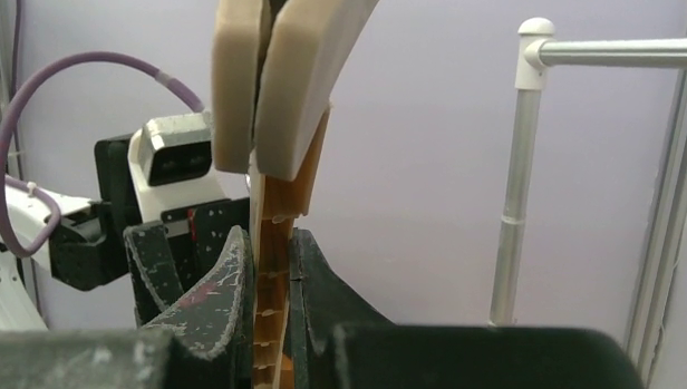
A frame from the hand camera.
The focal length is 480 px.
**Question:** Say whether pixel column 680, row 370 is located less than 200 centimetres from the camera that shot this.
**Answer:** Yes.

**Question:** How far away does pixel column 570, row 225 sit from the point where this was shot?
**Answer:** Approximately 77.2 centimetres.

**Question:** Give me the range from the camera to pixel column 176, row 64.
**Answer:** Approximately 70.9 centimetres.

